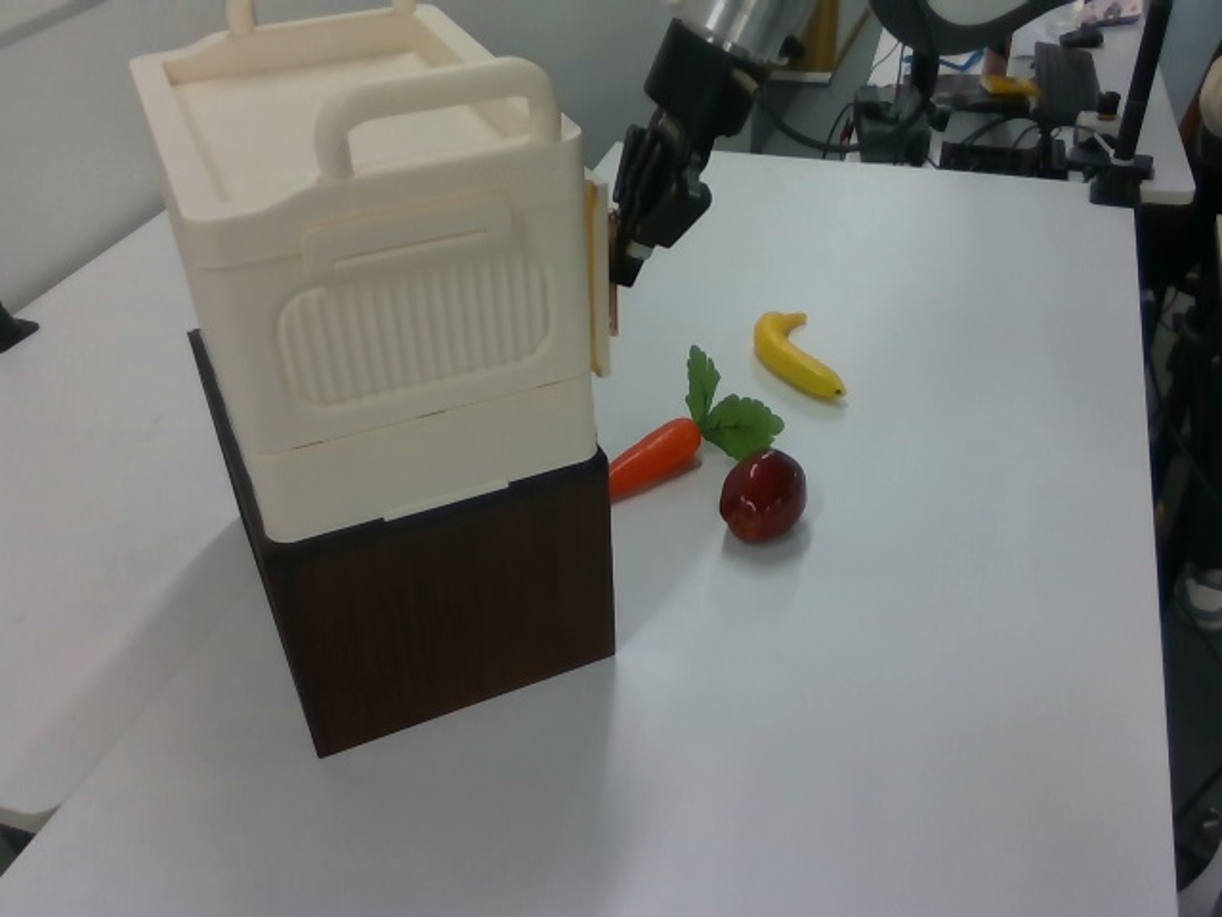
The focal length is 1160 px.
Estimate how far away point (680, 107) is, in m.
0.764
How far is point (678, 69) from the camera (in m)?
0.758
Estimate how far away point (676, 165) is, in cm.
77.9
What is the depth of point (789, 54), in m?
0.762
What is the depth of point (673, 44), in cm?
76.2
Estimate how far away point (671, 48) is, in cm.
76.4
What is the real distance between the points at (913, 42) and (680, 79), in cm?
15.4
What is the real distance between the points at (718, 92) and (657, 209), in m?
0.084
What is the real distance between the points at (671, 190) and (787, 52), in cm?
11.5
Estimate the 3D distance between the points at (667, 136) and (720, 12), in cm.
9.7
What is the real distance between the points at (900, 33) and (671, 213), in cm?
18.3
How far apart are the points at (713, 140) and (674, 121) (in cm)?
3.7
